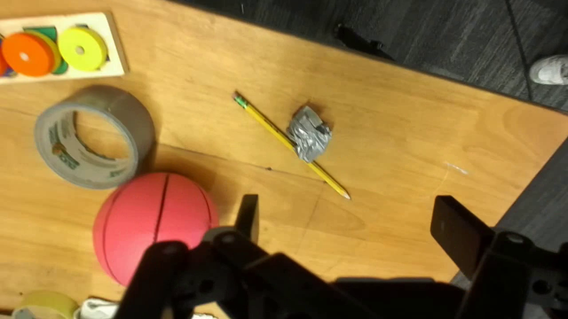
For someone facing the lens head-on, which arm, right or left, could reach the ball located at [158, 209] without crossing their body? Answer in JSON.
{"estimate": "right"}
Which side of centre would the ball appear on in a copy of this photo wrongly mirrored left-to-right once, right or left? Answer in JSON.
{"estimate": "right"}
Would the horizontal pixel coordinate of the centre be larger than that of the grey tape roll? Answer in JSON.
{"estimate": "yes"}
